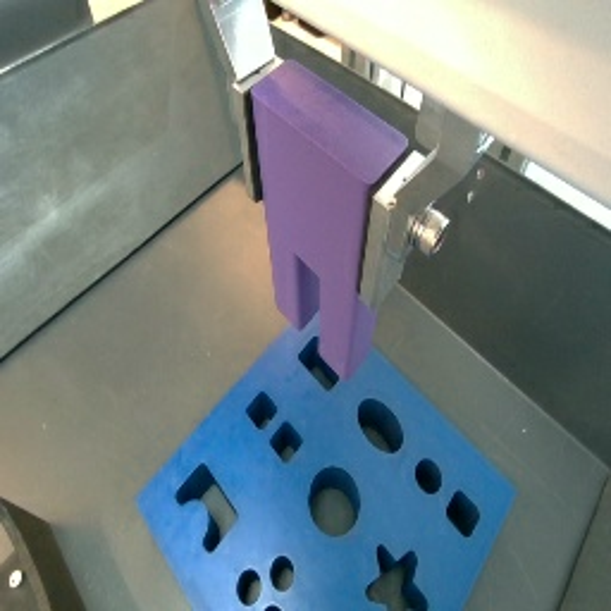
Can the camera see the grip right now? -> yes
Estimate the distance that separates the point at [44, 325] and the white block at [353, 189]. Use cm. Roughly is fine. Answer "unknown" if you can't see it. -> unknown
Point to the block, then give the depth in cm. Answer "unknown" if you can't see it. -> [311, 239], 14 centimetres
